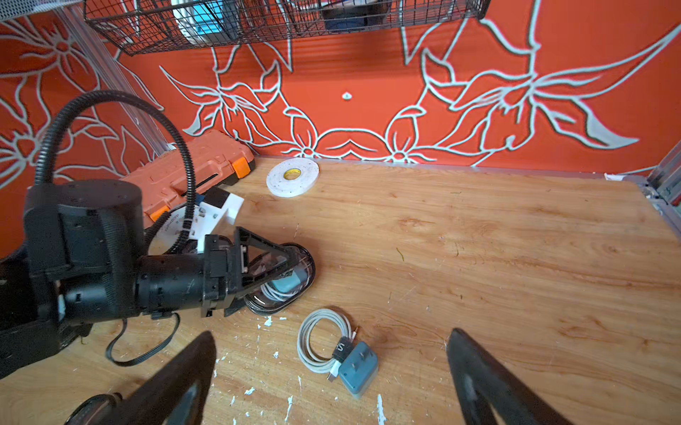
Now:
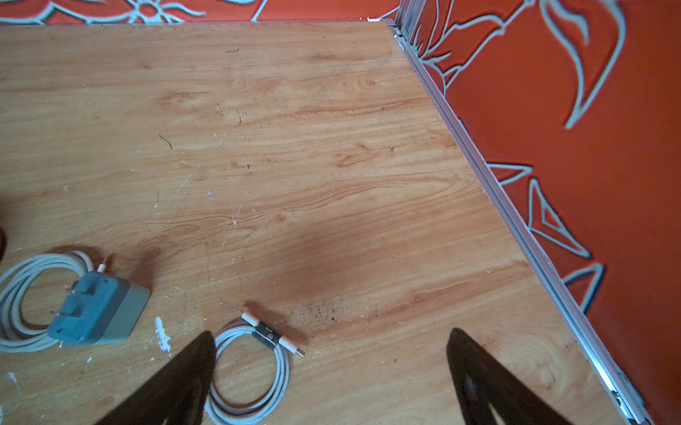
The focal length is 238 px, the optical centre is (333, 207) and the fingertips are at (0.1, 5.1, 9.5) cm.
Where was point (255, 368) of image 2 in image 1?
out of view
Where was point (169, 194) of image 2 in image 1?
[398, 296]
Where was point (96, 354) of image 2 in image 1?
[340, 397]
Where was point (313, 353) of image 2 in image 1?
out of view
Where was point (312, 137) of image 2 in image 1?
[528, 290]
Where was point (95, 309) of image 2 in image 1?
[364, 371]
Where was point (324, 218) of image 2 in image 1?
[539, 386]
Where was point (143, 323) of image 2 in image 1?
[369, 392]
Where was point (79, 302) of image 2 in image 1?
[357, 360]
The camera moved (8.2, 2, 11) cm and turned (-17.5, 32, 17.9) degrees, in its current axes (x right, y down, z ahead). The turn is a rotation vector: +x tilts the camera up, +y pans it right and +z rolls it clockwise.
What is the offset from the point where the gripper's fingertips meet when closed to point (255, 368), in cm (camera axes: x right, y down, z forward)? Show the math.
Same point in image 1: out of view, so can't triangulate
Depth ≈ 19.7 cm
Right of the camera ≈ -6.4 cm
Down from the camera ≈ 12.5 cm
Offset = (right, down, depth) − fingertips = (-6.4, 12.5, 19.7) − (0.1, 5.1, 9.5) = (-6.5, 7.4, 10.2) cm
Is that point where the fingertips would close? no
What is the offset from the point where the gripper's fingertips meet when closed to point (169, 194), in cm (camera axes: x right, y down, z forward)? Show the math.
Same point in image 1: (398, 296)
Lens distortion: small
Corrected for the turn = (398, 296) rotated by (17.5, -32, -17.9) degrees = (275, 216)
Disparity in x = 275 − 169 = 106 px
Pixels from centre = 275 − 333 = -58 px
Depth = (focal length × move right − pixels from centre × move ahead) ÷ disparity = (238 × 8.2 − (-58) × 11) ÷ 106 = (1951.6 − (-638)) ÷ 106 = 2589.6 ÷ 106 = 24.4 cm
Right of the camera = (x − centre x) × depth ÷ focal length = (169 − 333) × 24.4 ÷ 238 = -16.8 cm
Down from the camera = (y − centre y) × depth ÷ focal length = (194 − 207) × 24.4 ÷ 238 = -1.3 cm
Offset = (right, down, depth) − fingertips = (-16.8, -1.3, 24.4) − (0.1, 5.1, 9.5) = (-16.9, -6.4, 14.9) cm
Is that point where the fingertips would close? no
